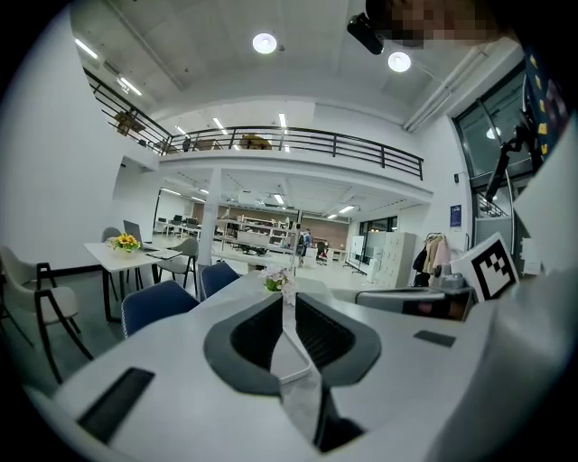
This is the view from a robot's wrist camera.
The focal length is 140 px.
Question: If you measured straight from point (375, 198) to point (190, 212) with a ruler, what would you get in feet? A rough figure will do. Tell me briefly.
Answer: The distance from point (375, 198) to point (190, 212) is 26 feet.

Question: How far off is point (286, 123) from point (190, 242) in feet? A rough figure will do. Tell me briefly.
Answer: As the crow flies, point (190, 242) to point (286, 123) is 17 feet.

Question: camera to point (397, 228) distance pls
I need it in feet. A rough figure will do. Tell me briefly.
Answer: Looking through the camera, point (397, 228) is about 13 feet away.

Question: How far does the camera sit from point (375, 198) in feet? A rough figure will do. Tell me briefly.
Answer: Seen from the camera, point (375, 198) lies at a depth of 13 feet.

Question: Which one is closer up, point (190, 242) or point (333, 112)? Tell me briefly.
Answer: Weighing point (190, 242) against point (333, 112) for camera distance, the nearer is point (190, 242).

